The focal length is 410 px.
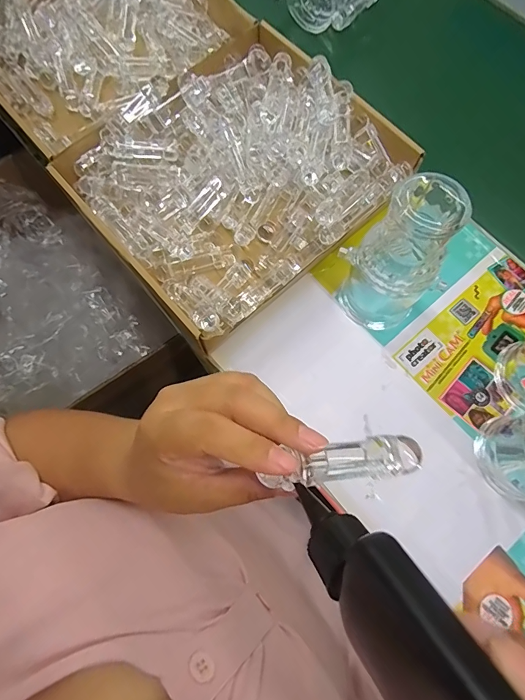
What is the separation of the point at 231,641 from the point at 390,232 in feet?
1.016

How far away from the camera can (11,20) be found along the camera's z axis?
0.521 meters

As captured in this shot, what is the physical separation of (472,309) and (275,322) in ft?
0.699

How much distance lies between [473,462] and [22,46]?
73.8 centimetres

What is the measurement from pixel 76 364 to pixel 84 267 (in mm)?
164

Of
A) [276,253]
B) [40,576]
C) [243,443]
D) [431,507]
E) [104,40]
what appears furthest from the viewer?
[104,40]

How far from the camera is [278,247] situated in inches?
17.73

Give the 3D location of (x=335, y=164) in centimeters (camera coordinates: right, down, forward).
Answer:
(7.9, -20.3, 44.7)

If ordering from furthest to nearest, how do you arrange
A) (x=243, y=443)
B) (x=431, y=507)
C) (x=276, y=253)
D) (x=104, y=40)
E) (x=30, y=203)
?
(x=30, y=203), (x=104, y=40), (x=276, y=253), (x=431, y=507), (x=243, y=443)

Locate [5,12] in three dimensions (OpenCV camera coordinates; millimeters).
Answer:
(-324, -425, 516)

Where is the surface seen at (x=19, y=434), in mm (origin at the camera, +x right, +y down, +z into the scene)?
(-204, 71, 343)

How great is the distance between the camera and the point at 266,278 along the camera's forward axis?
430 millimetres

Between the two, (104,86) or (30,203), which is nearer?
(104,86)

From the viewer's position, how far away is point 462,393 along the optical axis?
0.422 m

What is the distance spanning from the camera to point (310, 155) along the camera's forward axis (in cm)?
44.1

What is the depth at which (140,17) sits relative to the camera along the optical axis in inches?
21.78

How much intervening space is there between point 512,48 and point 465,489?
0.603m

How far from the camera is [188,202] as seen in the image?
45.2cm

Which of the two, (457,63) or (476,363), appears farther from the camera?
(457,63)

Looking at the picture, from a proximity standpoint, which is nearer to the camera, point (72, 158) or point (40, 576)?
point (40, 576)

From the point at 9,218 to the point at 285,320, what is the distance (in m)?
0.550

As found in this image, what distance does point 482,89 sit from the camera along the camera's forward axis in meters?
0.597

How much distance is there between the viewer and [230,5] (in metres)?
0.516
